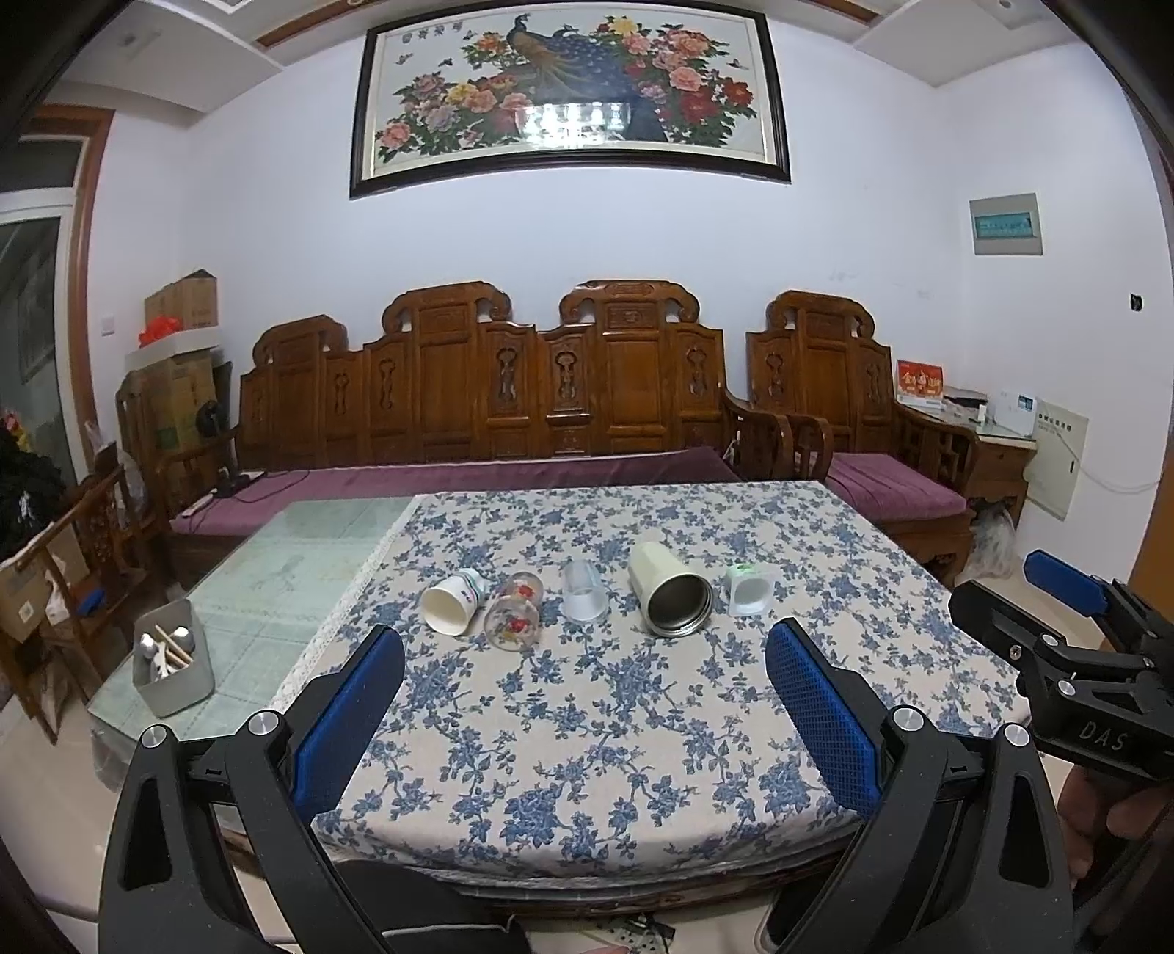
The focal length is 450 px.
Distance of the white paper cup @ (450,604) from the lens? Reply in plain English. The image puts the white paper cup @ (450,604) at a depth of 21.5 inches.
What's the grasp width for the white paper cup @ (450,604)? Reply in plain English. Measured across, the white paper cup @ (450,604) comes to 2.6 inches.
